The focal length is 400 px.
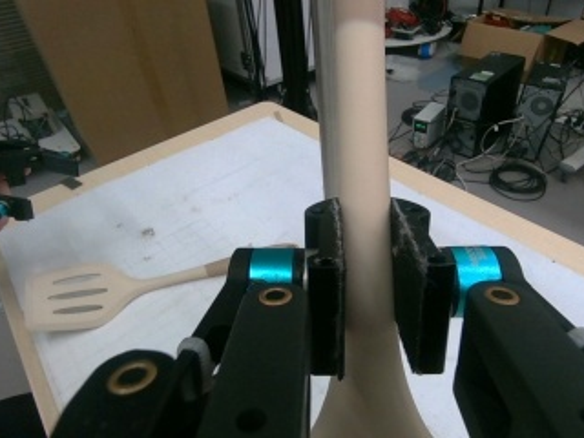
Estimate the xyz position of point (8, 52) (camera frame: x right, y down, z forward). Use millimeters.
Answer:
(-1494, -884, 2209)

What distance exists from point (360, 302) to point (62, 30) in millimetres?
2001

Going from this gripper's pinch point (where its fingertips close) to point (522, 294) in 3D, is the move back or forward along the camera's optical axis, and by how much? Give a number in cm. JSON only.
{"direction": "back", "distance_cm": 4.6}

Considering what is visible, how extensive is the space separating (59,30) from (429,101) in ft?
6.01

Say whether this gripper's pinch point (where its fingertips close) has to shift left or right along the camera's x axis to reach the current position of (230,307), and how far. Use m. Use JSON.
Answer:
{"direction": "left", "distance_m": 0.029}

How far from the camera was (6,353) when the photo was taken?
1.25m

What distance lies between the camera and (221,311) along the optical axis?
7.6 cm

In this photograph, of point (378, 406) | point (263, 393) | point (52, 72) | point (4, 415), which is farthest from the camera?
point (52, 72)

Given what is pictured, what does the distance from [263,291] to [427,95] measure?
2484 millimetres

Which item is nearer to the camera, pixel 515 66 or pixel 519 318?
pixel 519 318

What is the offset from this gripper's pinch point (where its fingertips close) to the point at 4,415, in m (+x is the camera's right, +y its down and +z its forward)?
(-0.295, 0.184, 0.296)

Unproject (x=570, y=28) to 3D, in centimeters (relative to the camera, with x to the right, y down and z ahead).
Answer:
(159.1, -109.3, 212.6)

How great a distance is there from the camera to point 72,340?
17.86 inches

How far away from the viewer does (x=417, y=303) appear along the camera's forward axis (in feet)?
0.25

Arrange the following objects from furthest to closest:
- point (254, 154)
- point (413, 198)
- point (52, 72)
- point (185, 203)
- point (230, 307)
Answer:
point (52, 72)
point (254, 154)
point (185, 203)
point (413, 198)
point (230, 307)

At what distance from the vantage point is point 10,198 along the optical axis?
40.7 centimetres

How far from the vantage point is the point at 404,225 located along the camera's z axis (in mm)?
89

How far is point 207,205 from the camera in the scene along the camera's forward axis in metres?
0.62

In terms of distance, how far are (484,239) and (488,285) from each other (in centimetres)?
47.7

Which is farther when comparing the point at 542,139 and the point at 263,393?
the point at 542,139

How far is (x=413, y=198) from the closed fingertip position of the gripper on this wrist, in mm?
494

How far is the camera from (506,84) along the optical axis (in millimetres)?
1633

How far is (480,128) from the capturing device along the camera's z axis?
165.9 centimetres

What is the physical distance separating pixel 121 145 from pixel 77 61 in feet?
1.36

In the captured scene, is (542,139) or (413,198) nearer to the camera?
(413,198)

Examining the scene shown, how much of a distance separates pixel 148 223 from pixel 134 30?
5.069ft

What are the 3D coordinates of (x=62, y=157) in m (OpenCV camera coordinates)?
(-0.272, -0.073, 0.494)
